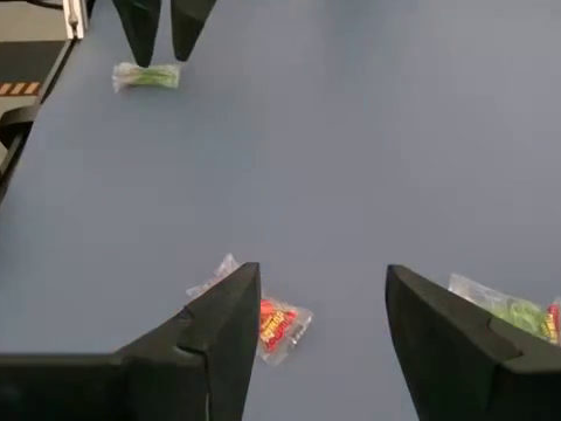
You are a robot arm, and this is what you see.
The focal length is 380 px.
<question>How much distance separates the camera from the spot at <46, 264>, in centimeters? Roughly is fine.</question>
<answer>26 centimeters</answer>
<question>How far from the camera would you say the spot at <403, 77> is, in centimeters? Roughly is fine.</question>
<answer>39 centimeters</answer>
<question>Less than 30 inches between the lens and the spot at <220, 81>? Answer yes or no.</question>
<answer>yes</answer>
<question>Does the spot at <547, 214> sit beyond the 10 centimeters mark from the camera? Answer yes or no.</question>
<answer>yes</answer>
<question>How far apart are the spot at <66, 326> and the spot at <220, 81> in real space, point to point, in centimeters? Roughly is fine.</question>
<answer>27 centimeters</answer>
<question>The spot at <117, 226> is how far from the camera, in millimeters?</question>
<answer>280 millimeters</answer>
